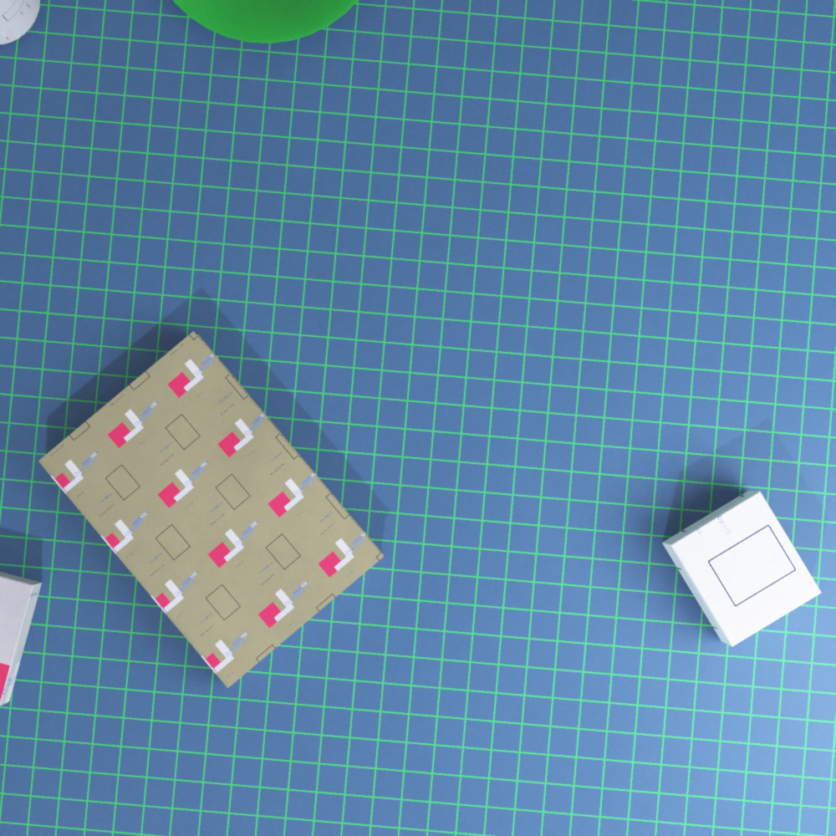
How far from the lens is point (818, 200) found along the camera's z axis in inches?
48.06

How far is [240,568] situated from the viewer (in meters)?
1.186

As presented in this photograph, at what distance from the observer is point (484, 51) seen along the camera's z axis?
122.5 centimetres

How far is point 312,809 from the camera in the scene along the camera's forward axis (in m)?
1.205

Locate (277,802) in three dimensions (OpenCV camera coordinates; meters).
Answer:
(-0.099, 0.270, 1.205)

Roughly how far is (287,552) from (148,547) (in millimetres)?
96

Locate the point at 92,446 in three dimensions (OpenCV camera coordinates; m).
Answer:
(-0.225, 0.020, 1.189)

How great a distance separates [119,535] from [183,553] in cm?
4.6

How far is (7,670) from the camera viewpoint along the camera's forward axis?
1.182 meters

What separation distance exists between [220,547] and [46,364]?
182 mm

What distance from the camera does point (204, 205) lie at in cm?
122.1

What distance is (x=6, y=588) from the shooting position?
118.4cm

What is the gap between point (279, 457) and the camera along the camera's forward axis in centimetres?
118.8

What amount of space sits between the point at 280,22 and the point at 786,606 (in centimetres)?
53.7
